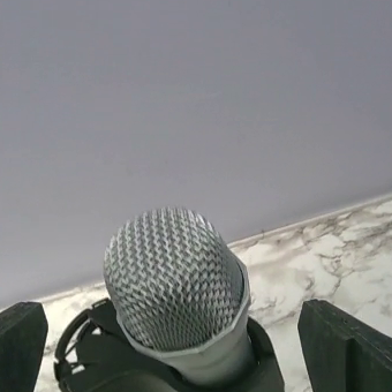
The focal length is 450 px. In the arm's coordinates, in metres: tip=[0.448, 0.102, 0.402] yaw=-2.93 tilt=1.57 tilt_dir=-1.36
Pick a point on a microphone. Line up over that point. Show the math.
Microphone: pixel (174, 279)
Where the gripper would land: (171, 312)
Offset right in the image ≈ 0.005 m
Offset up in the image ≈ 0.002 m
Image right, in the arm's axes = (cos(yaw), sin(yaw)) = (cos(-2.93), sin(-2.93)) = (-0.978, -0.210)
Image up, in the arm's axes = (-sin(yaw), cos(yaw)) = (0.210, -0.978)
Move = offset right × image right + offset up × image up = 0.005 × (-0.978, -0.210) + 0.002 × (0.210, -0.978) = (-0.004, -0.003) m
Goal = tip + move = (0.448, 0.102) + (-0.004, -0.003) = (0.444, 0.099) m
Distance to move = √((-0.004)² + (-0.003)²) = 0.005 m
Lined up already (within 0.02 m)? 0.005 < 0.02, so yes
